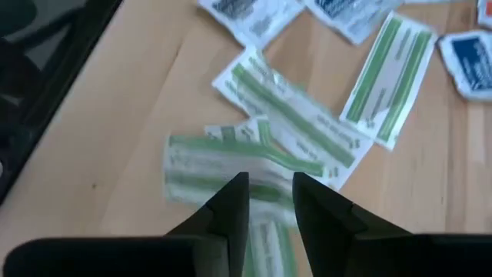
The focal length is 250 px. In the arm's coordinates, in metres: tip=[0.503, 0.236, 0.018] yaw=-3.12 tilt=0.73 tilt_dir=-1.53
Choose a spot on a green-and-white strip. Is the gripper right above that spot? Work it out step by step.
Green-and-white strip: at (223, 166)
Where the gripper would land: (272, 187)
Error right in the picture ≈ -0.025 m
Error up in the picture ≈ 0.010 m
Picture right, in the arm's axes = (cos(yaw), sin(yaw)) = (cos(-3.12), sin(-3.12)) = (-1.000, -0.022)
Picture up, in the arm's axes = (-sin(yaw), cos(yaw)) = (0.022, -1.000)
Move = error right · picture right + error up · picture up = -0.025 · (-1.000, -0.022) + 0.010 · (0.022, -1.000) = (0.025, -0.009) m
Goal = tip + move = (0.503, 0.236) + (0.025, -0.009) = (0.528, 0.227) m
Length of the move = √(0.025² + (-0.009)²) = 0.027 m
Lined up (within 0.02 m)? 0.027 ≥ 0.02, so no
